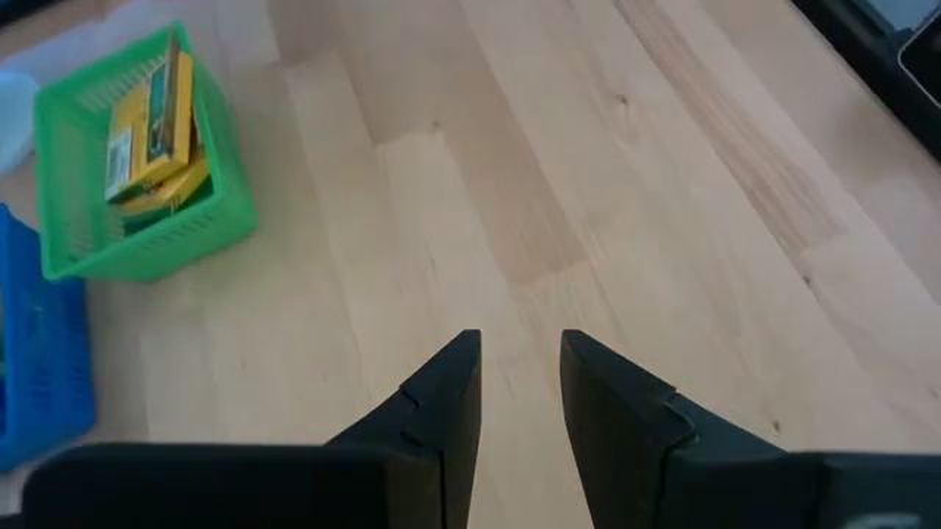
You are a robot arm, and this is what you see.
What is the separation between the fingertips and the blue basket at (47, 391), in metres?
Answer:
roughly 0.301 metres
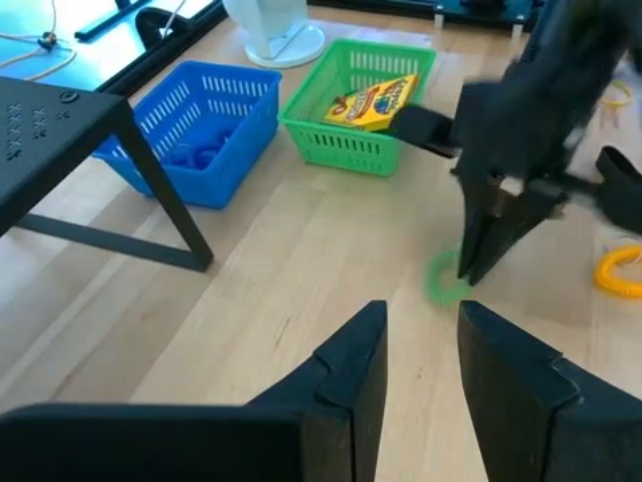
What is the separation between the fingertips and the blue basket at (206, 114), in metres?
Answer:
roughly 0.440 metres
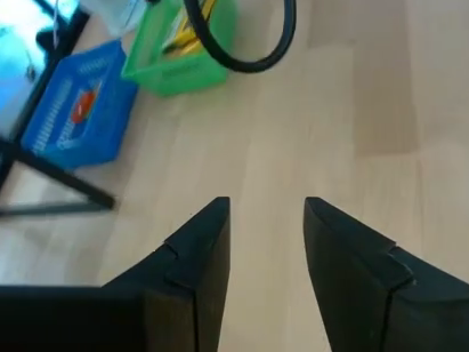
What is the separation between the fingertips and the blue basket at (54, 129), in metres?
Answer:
roughly 0.432 metres
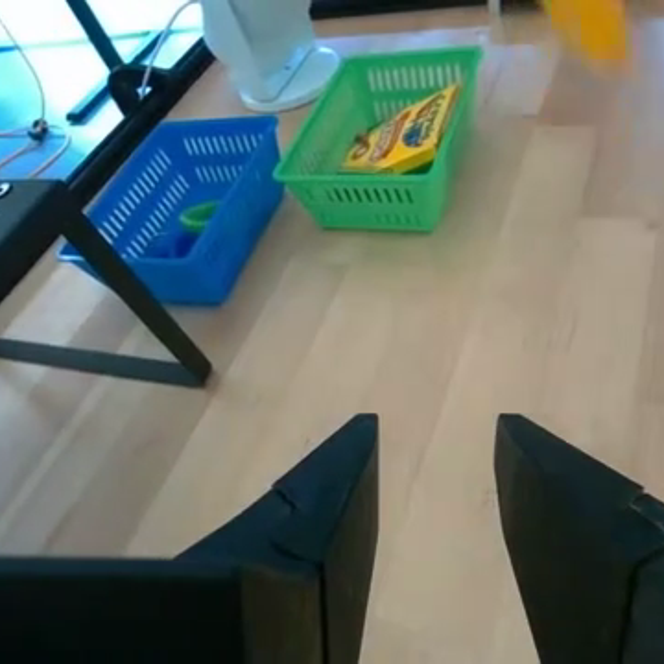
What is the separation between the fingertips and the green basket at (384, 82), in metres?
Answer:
roughly 0.429 metres
